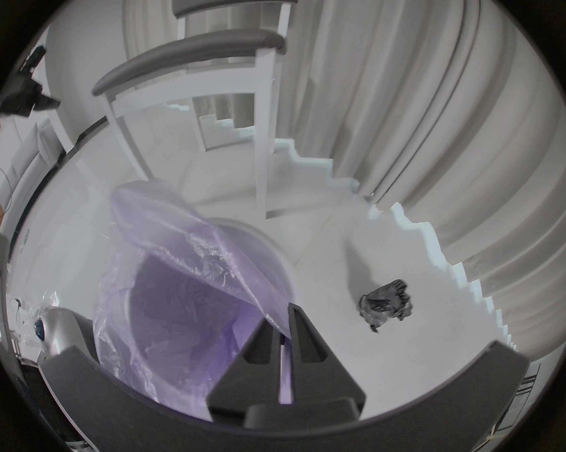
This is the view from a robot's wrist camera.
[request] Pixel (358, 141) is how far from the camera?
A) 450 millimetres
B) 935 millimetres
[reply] A
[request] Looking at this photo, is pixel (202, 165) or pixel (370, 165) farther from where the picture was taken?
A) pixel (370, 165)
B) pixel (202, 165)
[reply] B
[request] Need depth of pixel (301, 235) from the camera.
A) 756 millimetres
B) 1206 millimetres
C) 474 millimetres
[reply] C
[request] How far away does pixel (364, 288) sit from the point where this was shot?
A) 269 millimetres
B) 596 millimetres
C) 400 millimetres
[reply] C
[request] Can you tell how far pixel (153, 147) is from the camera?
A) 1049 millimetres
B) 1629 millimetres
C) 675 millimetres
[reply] C
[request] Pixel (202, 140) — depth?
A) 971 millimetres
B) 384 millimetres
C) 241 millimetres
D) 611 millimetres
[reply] D
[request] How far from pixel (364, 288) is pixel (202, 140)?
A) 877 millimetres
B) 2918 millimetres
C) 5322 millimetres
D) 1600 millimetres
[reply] A
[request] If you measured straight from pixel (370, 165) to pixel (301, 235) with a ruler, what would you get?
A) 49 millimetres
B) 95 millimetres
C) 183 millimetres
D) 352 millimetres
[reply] D
